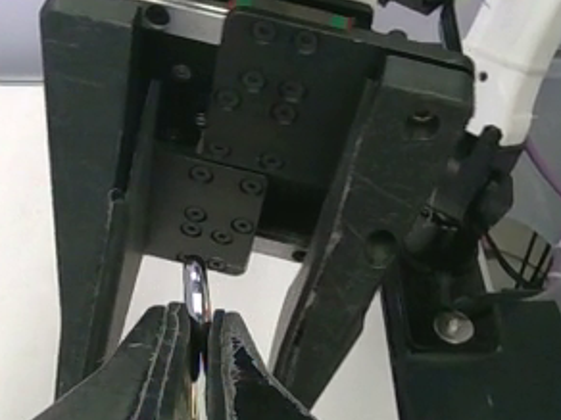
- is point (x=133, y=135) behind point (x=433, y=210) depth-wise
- no
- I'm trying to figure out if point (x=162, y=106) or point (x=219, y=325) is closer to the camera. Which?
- It's point (x=219, y=325).
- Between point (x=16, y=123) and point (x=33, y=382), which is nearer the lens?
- Point (x=33, y=382) is in front.
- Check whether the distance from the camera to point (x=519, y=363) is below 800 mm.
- yes
